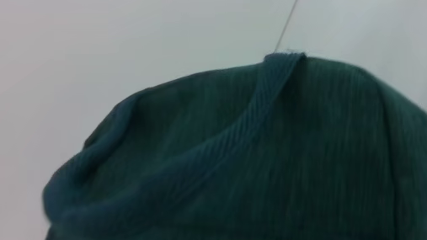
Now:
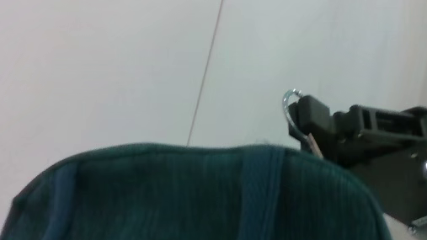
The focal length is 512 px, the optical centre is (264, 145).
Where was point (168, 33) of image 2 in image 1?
[246, 4]
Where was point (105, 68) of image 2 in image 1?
[182, 30]
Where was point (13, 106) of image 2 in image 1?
[94, 53]
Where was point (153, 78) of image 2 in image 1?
[224, 47]
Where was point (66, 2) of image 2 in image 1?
out of view
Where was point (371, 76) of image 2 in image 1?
out of view
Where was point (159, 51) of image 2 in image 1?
[234, 21]
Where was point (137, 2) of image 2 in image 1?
out of view
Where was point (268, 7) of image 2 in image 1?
out of view
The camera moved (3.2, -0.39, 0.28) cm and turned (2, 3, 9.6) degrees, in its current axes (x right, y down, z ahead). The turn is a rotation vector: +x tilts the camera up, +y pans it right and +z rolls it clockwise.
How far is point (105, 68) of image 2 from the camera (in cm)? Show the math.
In image 1: (182, 30)
Lens distortion: small
Corrected for the turn = (182, 30) rotated by (-2, -3, -9.6) degrees = (138, 65)
Disparity in x = 138 − 105 = 33 px
Pixels from centre = 138 − 264 = -126 px
Depth = (focal length × move right − pixels from centre × move ahead) / disparity = (512 × 3.2 − (-126) × 0.28) / 33 = (1638.4 − (-35.28)) / 33 = 1673.68 / 33 = 50.7 cm
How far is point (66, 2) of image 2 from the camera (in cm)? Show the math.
In image 1: out of view, so can't triangulate
Estimated depth ≈ 46.8 cm
